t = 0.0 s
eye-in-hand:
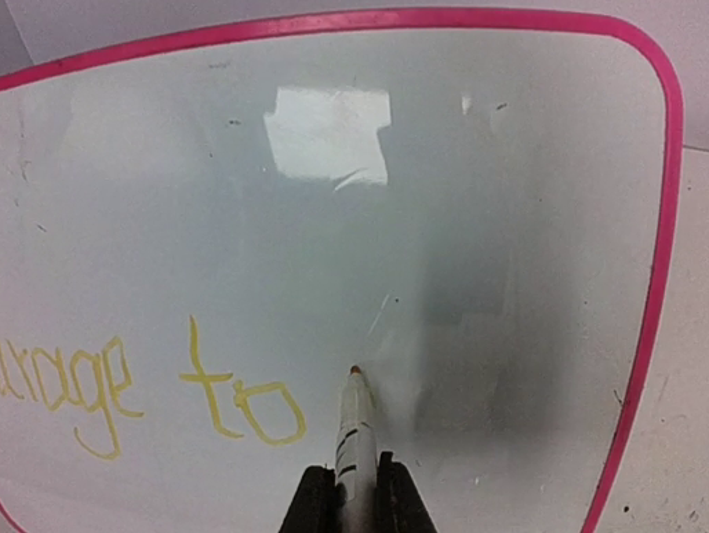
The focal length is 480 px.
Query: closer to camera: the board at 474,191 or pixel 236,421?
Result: It looks like the board at 474,191 is nearer.
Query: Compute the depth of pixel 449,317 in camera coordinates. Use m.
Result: Depth: 0.144 metres.
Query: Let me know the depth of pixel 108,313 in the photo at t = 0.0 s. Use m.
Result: 0.165 metres.
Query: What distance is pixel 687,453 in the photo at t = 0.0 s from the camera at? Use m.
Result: I'd say 0.256 metres.
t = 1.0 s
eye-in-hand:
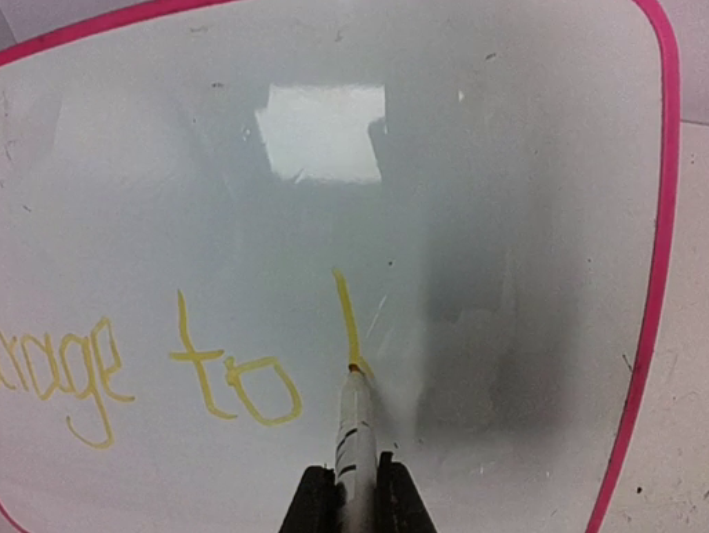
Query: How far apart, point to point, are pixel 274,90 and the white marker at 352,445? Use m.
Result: About 0.094 metres apart.
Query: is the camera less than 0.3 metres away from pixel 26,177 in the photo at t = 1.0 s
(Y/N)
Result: Y
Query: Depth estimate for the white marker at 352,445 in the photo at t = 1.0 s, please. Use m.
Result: 0.104 metres or so.
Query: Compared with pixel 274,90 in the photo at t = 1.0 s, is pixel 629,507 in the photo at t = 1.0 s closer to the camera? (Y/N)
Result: N
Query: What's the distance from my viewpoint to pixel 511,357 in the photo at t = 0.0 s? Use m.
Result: Estimated at 0.146 metres.
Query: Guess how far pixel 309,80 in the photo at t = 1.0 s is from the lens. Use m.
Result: Estimated at 0.122 metres.
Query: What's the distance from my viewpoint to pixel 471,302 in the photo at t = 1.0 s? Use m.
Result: I'd say 0.138 metres.
